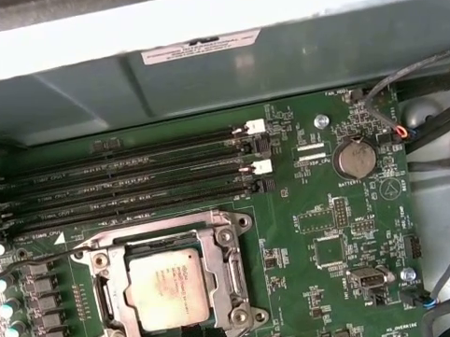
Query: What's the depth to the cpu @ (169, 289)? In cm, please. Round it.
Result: Roughly 20 cm.
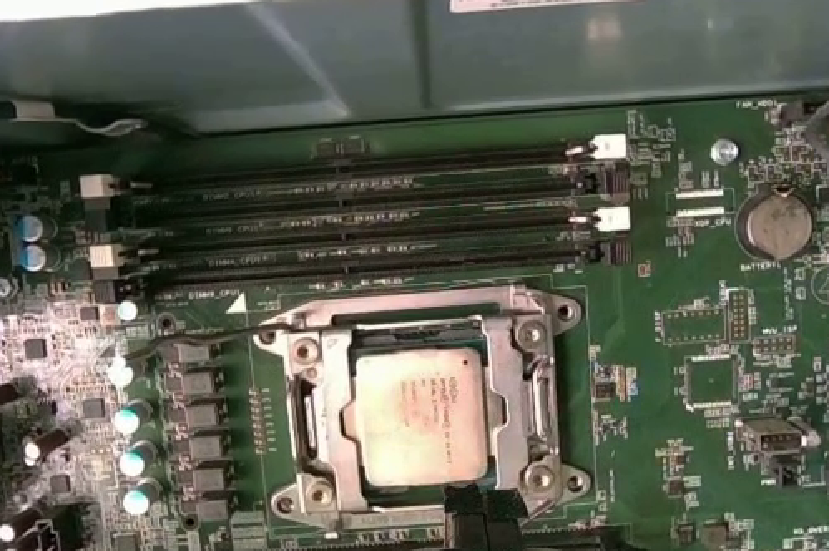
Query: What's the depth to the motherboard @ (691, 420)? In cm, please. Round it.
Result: Roughly 21 cm.
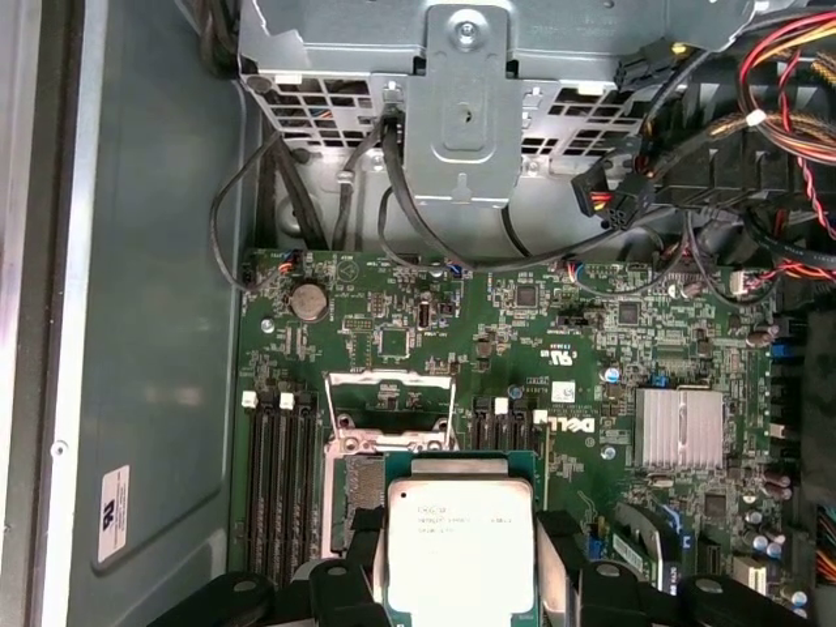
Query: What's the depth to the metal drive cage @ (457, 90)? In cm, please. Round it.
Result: Roughly 22 cm.
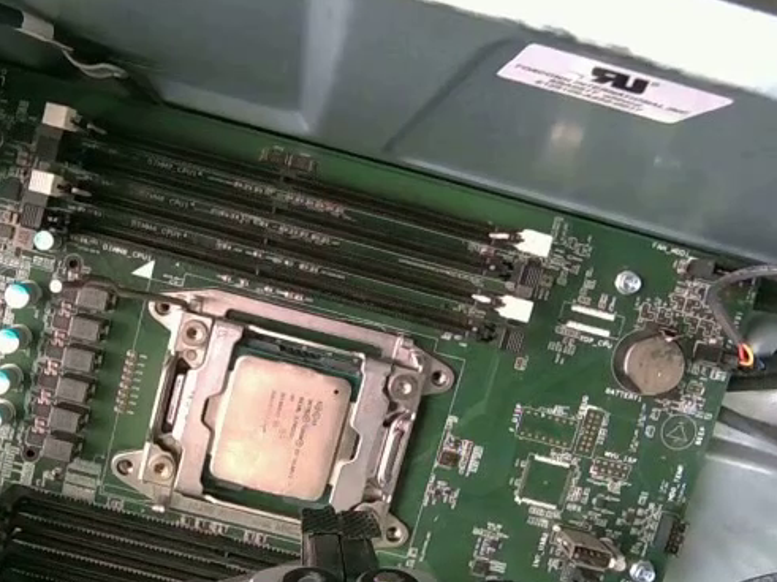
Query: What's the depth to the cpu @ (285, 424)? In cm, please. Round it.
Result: Roughly 20 cm.
